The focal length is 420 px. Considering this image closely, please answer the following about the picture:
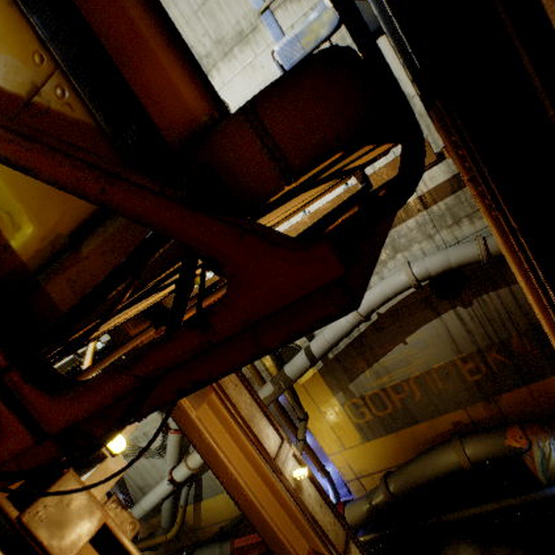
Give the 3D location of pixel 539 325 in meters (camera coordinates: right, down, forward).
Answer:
(6.20, 1.14, 9.51)

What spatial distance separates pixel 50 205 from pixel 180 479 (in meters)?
13.6

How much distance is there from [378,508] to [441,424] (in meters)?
2.87

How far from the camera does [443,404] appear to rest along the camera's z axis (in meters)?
10.8

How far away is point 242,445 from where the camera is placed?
4.76m

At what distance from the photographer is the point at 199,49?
10.3m

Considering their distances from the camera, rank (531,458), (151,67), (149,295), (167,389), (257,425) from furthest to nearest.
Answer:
(531,458)
(257,425)
(149,295)
(167,389)
(151,67)

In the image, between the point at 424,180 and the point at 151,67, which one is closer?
the point at 151,67

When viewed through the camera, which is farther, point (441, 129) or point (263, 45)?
point (263, 45)

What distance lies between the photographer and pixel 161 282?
5.86 ft

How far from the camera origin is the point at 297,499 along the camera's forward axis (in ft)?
16.3

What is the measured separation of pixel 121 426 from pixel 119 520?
3.33m

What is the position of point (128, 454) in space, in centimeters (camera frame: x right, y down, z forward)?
(-536, 643, 1521)

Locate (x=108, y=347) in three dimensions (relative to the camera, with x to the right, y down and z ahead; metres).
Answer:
(-2.15, 0.92, 5.49)

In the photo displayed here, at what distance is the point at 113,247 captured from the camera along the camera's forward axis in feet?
4.42

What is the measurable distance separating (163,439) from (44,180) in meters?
14.9

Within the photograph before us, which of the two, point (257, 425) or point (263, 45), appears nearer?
point (257, 425)

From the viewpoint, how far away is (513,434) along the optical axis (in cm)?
938

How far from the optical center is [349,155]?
1523 mm

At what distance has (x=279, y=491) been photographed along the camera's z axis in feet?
15.7

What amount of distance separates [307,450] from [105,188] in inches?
513

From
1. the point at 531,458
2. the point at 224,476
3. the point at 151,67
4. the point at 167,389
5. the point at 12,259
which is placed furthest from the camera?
the point at 531,458

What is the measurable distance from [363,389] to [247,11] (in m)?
9.66
